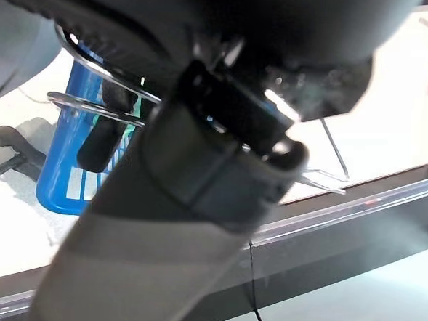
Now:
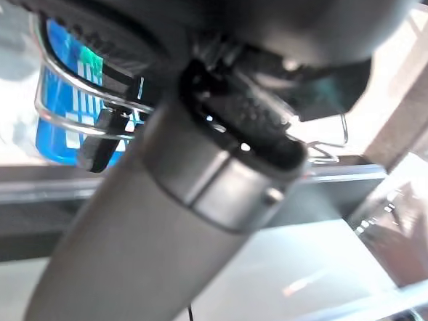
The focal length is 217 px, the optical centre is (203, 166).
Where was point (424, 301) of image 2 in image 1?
out of view
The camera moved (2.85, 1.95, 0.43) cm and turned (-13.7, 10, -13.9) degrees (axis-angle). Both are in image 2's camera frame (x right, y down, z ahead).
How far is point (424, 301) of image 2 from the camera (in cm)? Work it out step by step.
Same point in image 1: out of view, so can't triangulate
Depth by eye ≈ 51.3 cm
